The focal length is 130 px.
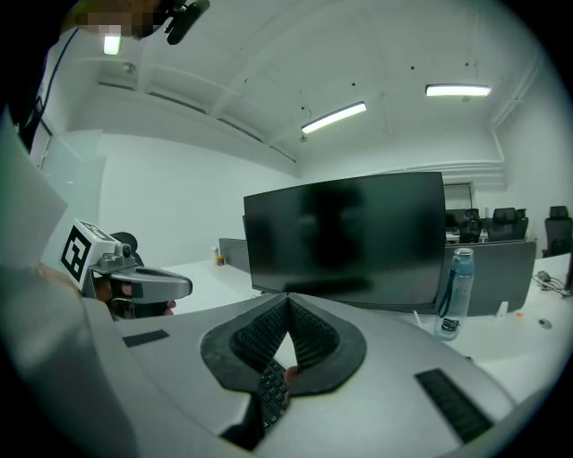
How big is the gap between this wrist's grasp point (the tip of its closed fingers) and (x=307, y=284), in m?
0.32

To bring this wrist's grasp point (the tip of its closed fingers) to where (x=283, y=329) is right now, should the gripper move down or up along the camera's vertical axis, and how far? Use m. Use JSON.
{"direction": "down", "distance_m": 0.030}

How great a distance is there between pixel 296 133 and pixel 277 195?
137.04 inches

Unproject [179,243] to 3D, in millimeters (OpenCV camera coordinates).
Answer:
(-1563, 233, 1630)

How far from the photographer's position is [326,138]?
319.1 cm

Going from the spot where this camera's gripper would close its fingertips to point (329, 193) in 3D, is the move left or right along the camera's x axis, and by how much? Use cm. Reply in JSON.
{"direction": "right", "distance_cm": 11.7}

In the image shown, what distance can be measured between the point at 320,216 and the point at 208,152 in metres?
2.61

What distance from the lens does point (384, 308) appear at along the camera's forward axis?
0.985 ft

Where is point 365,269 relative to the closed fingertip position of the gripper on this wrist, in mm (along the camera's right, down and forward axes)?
(210, 58, 212)

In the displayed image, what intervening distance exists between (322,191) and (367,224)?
5.64 inches

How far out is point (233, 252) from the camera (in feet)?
3.68

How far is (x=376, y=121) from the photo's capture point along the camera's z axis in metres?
2.25

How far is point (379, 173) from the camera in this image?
97.87 inches

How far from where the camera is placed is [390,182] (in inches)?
10.77

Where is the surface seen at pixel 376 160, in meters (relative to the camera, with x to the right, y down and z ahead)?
(1.985, -1.512, 2.545)

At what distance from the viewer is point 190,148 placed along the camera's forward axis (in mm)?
1774

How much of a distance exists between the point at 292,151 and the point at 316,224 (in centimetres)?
419.1

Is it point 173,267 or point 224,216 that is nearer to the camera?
point 173,267

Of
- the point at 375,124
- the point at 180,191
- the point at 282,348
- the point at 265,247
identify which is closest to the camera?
the point at 282,348

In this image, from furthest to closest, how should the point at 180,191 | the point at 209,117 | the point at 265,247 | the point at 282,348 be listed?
the point at 209,117 > the point at 180,191 > the point at 265,247 > the point at 282,348

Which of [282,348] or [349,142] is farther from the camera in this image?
[349,142]

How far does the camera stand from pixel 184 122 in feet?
5.46

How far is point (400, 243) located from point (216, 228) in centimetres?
234.0

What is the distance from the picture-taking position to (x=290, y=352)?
29.4 centimetres

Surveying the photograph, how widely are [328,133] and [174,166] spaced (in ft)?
11.45

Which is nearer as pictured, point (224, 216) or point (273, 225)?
point (273, 225)

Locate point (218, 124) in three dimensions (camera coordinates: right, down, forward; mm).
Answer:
(-1402, -2056, 2132)
